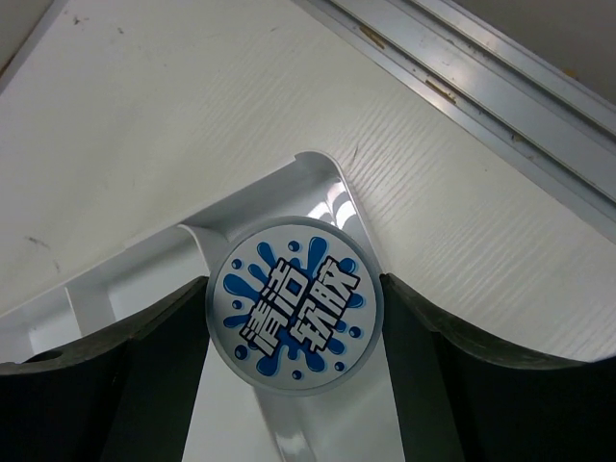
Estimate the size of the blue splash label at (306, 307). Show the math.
Real size ~ 5.6 cm
Edge pixels: (210, 307), (376, 307)
Apparent size = 376 - 210 = 166 px
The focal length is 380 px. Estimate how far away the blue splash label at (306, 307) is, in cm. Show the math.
Depth = focal length * real size / apparent size = 380 * 5.6 / 166 = 12.8 cm
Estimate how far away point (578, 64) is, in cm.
21.2
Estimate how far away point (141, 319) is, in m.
0.099
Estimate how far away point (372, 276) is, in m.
0.128
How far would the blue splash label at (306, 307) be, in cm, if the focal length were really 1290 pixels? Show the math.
Depth = focal length * real size / apparent size = 1290 * 5.6 / 166 = 43.5 cm
